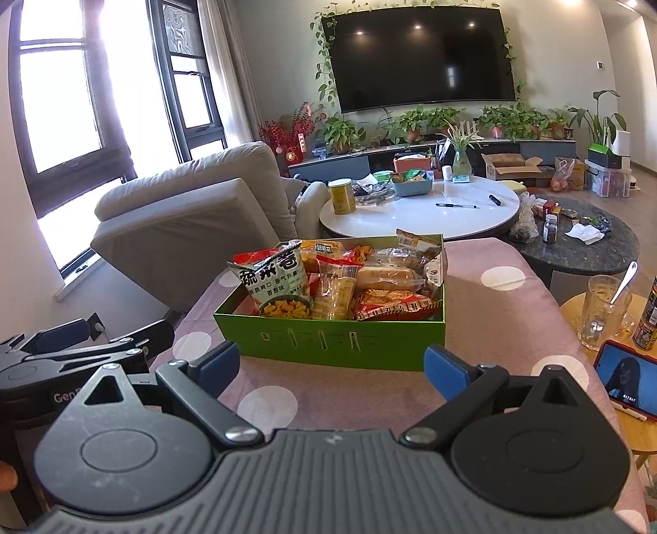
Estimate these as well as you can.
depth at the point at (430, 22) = 5.8 ft.
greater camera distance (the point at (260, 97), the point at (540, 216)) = The point at (260, 97).
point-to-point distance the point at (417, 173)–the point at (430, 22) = 6.0 ft.
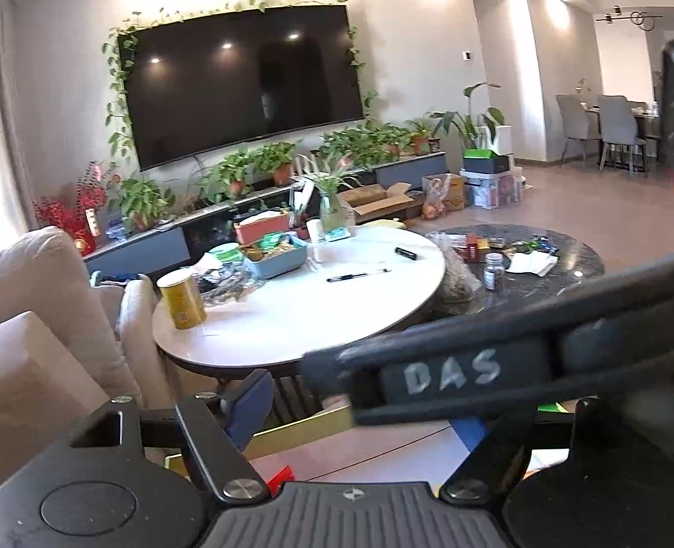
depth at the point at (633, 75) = 11.1 ft.
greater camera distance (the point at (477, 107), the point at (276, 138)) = The point at (477, 107).
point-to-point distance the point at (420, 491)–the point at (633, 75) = 18.9 ft.
